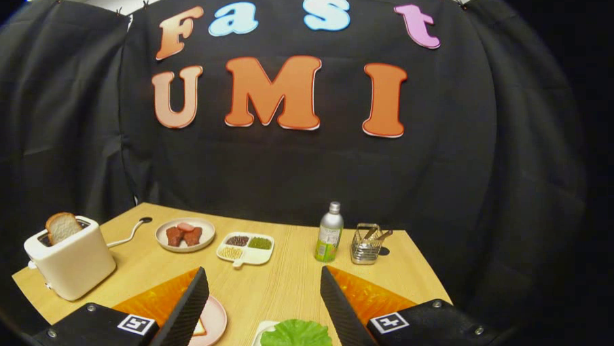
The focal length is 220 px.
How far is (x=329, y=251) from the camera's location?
581 mm

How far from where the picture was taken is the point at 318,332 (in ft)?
1.044

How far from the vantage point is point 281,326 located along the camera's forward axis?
0.331 meters

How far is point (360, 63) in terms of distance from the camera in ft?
2.304

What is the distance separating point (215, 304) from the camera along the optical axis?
350 millimetres

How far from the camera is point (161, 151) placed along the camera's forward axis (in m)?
0.929

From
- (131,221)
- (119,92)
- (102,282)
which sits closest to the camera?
(102,282)

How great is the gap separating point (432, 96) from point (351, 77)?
0.325 meters

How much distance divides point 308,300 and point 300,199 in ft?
1.602

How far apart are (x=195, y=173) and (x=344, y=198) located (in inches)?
26.09

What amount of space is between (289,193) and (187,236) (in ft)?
1.402

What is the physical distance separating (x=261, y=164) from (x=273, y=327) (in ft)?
2.173

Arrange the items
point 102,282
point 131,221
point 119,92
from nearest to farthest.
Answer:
point 102,282
point 131,221
point 119,92

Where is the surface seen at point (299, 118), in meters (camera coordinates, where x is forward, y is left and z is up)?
(0.783, 0.023, 0.224)

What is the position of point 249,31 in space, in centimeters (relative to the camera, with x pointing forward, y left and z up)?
(71.0, 19.7, 66.3)

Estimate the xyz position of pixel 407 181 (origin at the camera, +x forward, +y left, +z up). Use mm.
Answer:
(798, -388, -35)

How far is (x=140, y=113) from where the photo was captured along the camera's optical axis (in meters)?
0.888

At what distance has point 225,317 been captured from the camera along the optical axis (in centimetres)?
32.0

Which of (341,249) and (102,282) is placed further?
(341,249)

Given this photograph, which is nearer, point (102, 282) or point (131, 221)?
point (102, 282)

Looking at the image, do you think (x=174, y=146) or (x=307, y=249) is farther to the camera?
(x=174, y=146)

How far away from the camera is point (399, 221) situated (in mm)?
842

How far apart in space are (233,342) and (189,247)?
36.6 cm
